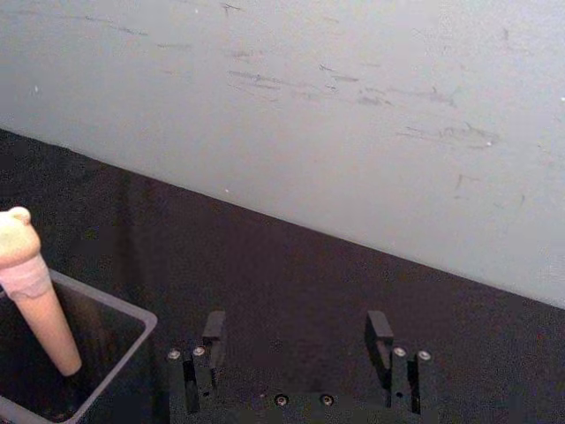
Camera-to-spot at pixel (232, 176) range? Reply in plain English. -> Maybe 438 millimeters.
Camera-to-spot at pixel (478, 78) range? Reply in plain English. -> Maybe 309 millimeters.
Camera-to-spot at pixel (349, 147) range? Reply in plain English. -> Maybe 376 millimeters.
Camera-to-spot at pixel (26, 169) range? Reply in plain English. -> Maybe 435 millimeters.
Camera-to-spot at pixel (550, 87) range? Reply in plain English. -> Maybe 297 millimeters.
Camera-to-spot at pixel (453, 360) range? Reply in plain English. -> Maybe 308 millimeters.
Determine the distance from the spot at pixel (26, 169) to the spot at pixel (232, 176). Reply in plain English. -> I get 261 millimeters.
